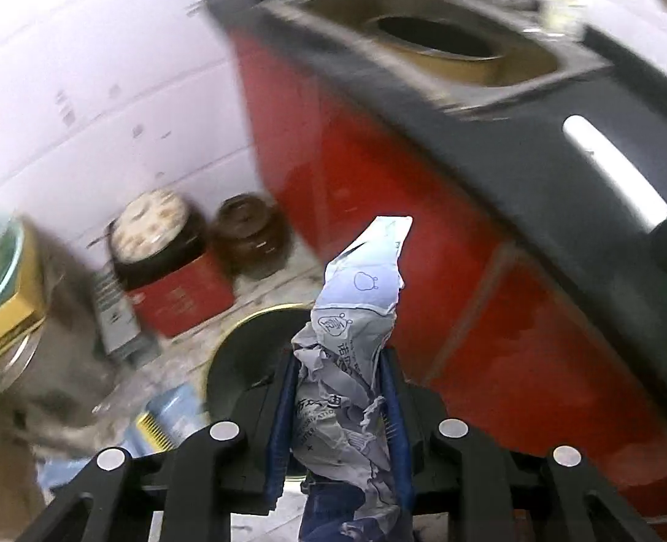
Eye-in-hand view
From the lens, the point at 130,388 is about 0.90m away.
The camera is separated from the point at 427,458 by 0.07m.
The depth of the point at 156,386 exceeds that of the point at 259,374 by 0.30m.
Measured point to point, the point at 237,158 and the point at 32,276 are 0.66m apart.
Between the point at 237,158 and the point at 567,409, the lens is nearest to the point at 567,409.
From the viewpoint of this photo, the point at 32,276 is 0.64m away.
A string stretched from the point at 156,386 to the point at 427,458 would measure 1.04m.
